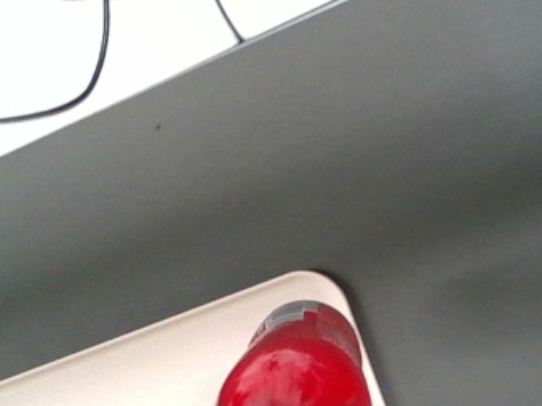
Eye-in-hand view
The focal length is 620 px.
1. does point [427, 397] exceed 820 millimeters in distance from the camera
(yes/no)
no
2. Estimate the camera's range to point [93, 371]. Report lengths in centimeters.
~47.7 centimeters
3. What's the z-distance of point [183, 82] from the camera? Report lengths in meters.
~0.483 meters
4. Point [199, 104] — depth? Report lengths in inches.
~18.9 inches
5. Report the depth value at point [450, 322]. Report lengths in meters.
~0.431 meters
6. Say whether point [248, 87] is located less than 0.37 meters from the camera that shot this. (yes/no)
no
